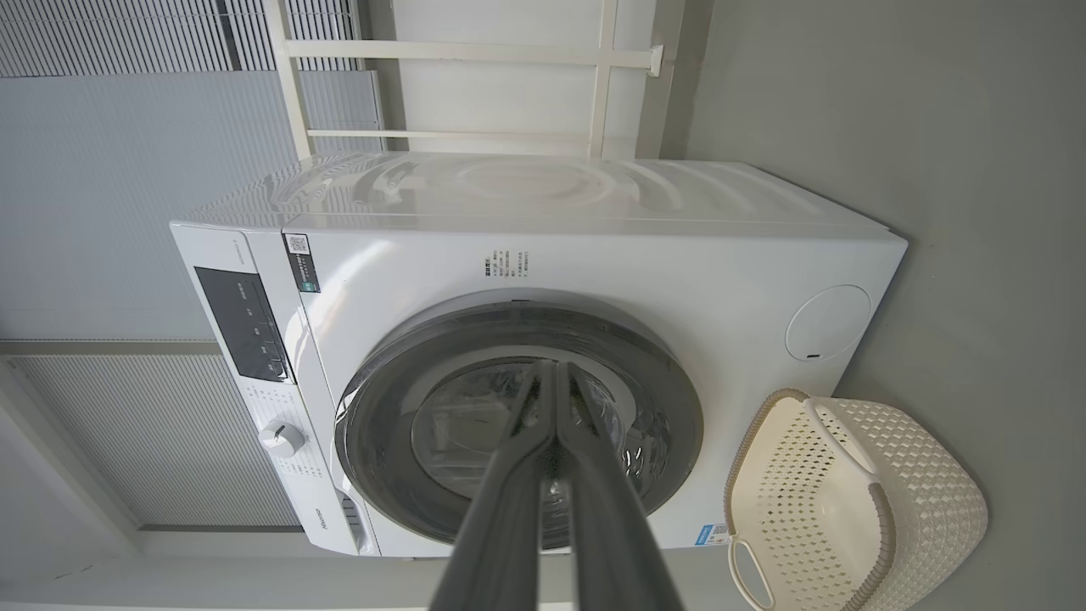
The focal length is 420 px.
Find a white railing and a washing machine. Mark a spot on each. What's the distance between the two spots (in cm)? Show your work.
White railing: pixel (601, 56), depth ≈ 103.8 cm
Washing machine: pixel (401, 272), depth ≈ 43.4 cm
Offset across the image ≈ 66.5 cm
Depth offset = 103.8 - 43.4 = 60.4 cm
Straight-line distance = √(offset across the image² + depth offset²) = √(66.5² + 60.4²) = 89.8 cm
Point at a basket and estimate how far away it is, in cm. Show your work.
Location: (858, 512)
Edges: (724, 500), (983, 500)
Apparent size = 983 - 724 = 259 px
Physical size ≈ 30.2 cm
Depth = focal length × physical size / apparent size = 420 × 30.2 / 259 = 49.0 cm
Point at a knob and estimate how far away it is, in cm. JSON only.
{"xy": [281, 438], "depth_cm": 51.6}
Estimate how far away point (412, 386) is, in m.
0.484
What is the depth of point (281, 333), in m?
0.459
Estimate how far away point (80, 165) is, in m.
1.101
